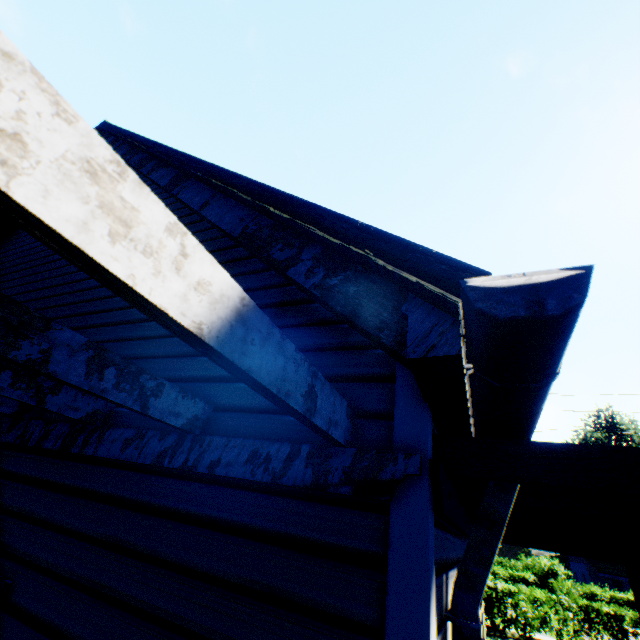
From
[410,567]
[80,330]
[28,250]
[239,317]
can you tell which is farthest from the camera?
[28,250]

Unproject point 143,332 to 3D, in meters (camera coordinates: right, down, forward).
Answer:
(-1.31, 0.09, 2.37)

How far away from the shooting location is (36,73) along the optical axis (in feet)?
1.32

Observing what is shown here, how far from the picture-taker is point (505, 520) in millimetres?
1444

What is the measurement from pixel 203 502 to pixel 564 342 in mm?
1512

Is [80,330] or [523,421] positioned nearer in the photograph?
[523,421]

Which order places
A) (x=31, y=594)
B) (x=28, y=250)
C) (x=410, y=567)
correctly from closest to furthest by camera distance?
(x=410, y=567) → (x=31, y=594) → (x=28, y=250)

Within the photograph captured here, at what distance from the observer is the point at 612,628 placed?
12.3 m

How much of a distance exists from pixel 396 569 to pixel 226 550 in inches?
26.9

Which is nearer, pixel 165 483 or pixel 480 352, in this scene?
pixel 480 352

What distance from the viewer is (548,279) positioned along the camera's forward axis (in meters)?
0.74

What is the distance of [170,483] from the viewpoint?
156cm

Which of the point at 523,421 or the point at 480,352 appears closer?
the point at 480,352

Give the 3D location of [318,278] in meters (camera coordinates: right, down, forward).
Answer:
(-0.01, -0.17, 1.34)

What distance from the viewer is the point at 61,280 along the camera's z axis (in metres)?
3.57

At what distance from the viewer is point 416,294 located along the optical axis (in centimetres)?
108

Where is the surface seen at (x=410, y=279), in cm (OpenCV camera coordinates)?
(29, -13, 104)

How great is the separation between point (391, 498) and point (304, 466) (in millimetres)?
356

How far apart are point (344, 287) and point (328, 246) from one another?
0.24m

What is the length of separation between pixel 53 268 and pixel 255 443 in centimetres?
401

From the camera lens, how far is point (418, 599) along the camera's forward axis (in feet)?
3.19

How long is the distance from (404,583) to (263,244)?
1.48 metres

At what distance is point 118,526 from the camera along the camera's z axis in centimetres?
154
